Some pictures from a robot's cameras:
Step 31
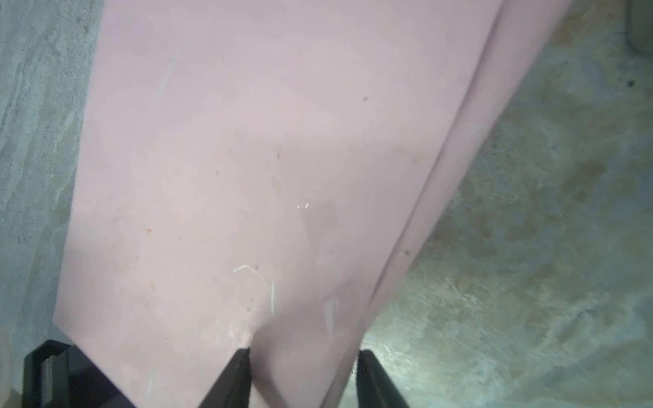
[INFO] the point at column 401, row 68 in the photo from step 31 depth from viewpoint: 7 centimeters
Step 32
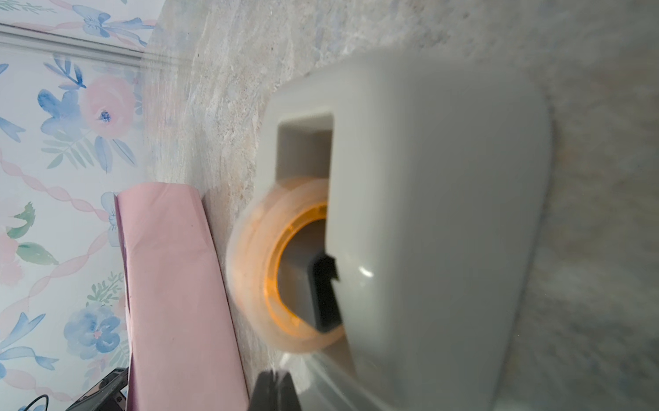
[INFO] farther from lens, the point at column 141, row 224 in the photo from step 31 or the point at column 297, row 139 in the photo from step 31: the point at column 141, row 224 in the photo from step 31
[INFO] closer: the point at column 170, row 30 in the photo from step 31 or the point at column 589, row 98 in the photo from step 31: the point at column 170, row 30 in the photo from step 31
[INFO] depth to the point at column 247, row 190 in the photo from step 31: 9 centimeters
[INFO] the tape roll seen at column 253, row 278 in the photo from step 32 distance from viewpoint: 7 centimeters
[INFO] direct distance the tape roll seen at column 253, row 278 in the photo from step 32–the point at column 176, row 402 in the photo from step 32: 19 centimeters
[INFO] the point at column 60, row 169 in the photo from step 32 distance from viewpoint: 62 centimeters
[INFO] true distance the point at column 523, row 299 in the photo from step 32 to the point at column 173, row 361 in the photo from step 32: 22 centimeters
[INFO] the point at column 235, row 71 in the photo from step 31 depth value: 9 centimeters
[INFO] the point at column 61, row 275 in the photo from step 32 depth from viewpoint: 63 centimeters
